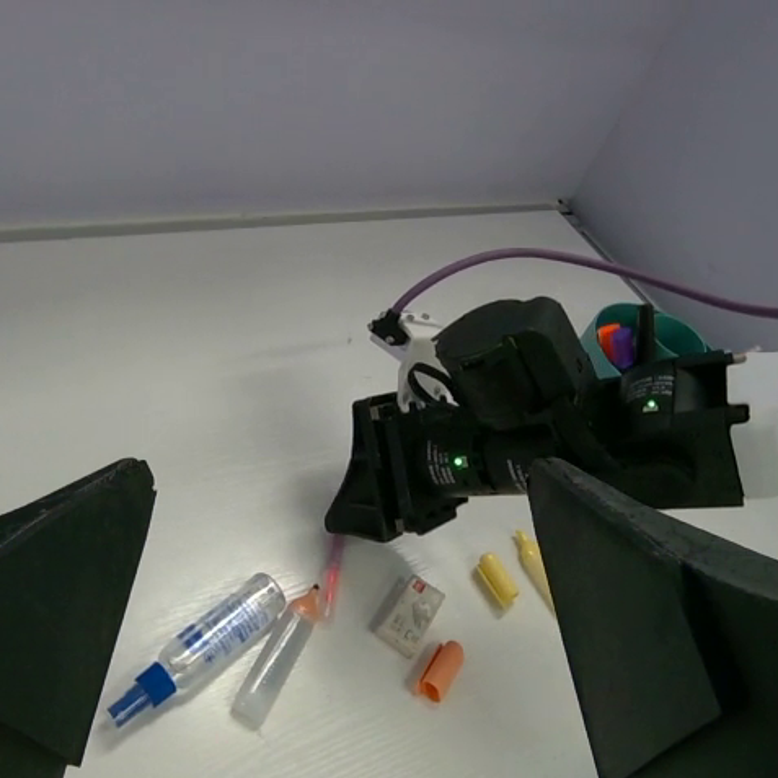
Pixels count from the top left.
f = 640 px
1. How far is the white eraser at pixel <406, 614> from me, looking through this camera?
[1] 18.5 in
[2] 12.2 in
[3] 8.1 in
[1]
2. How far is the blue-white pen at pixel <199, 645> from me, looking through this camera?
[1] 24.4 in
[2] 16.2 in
[2]
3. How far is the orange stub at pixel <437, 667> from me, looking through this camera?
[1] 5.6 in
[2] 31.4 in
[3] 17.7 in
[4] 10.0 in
[3]
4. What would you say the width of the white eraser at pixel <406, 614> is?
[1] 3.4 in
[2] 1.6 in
[2]
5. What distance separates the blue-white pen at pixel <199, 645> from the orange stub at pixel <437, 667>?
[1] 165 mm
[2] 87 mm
[1]
